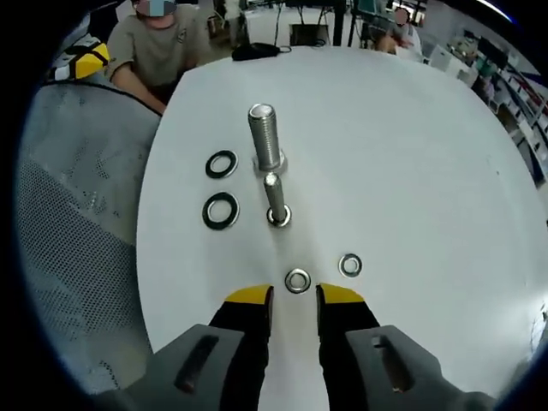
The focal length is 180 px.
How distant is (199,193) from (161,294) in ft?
0.345

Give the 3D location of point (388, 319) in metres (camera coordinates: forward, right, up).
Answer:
(0.107, 0.081, -0.091)

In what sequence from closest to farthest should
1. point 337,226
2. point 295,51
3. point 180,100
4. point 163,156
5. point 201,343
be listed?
point 201,343 < point 337,226 < point 163,156 < point 180,100 < point 295,51

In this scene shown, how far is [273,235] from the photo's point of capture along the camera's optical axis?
0.465 feet

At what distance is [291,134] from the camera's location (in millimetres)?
188

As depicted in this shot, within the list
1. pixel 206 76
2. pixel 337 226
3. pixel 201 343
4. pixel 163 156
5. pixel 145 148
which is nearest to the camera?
pixel 201 343

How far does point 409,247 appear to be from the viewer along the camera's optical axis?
0.131 m

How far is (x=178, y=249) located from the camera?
0.138 m

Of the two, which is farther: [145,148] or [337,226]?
[145,148]

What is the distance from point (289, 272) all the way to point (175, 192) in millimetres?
140

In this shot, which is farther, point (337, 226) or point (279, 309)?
point (337, 226)

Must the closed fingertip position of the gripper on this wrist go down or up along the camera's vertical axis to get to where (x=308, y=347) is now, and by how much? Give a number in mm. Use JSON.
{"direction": "down", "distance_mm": 50}

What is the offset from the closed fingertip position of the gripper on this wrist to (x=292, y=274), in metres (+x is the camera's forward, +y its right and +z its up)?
(0.001, -0.008, 0.004)

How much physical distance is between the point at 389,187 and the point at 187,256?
19.6 centimetres

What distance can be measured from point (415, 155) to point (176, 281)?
11.26 inches

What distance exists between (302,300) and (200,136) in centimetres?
21.1

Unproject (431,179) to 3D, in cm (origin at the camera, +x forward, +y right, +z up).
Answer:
(16.0, 16.8, 3.1)

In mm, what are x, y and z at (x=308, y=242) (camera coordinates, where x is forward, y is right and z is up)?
(138, 16, -29)

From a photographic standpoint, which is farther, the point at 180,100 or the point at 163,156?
the point at 180,100

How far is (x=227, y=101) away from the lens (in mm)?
226

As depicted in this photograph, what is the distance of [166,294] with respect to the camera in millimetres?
120

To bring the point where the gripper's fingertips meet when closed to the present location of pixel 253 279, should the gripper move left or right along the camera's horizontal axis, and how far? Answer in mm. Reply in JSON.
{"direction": "left", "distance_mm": 37}

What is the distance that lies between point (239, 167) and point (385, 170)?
148 mm

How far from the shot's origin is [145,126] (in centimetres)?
20.8

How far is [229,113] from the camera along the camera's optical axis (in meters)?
0.212

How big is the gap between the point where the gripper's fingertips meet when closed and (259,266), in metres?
0.034

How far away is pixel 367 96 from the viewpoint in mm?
225
